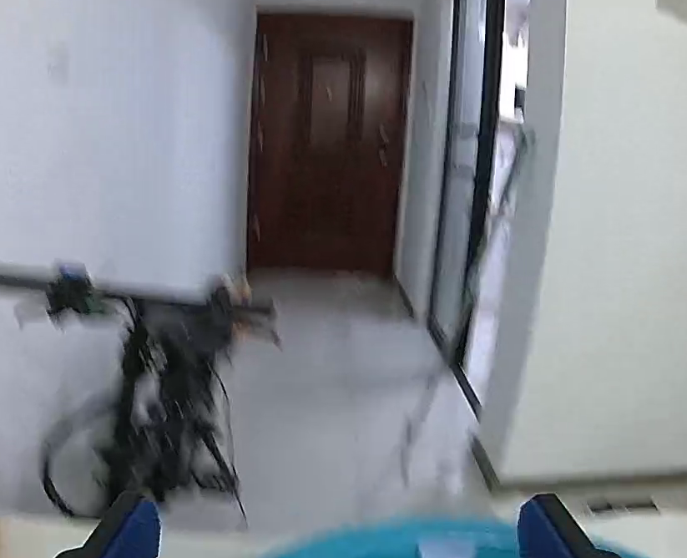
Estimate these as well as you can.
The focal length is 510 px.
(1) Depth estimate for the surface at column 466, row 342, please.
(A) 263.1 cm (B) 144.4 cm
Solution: A
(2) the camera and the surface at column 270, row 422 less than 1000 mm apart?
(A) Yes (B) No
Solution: B
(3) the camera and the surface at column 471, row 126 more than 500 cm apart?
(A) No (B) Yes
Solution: A
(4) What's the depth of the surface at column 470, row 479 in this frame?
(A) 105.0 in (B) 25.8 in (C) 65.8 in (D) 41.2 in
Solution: C
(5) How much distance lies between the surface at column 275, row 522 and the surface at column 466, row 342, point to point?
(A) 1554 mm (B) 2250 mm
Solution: A
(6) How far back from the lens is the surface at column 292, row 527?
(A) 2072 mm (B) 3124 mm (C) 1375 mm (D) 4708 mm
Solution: C
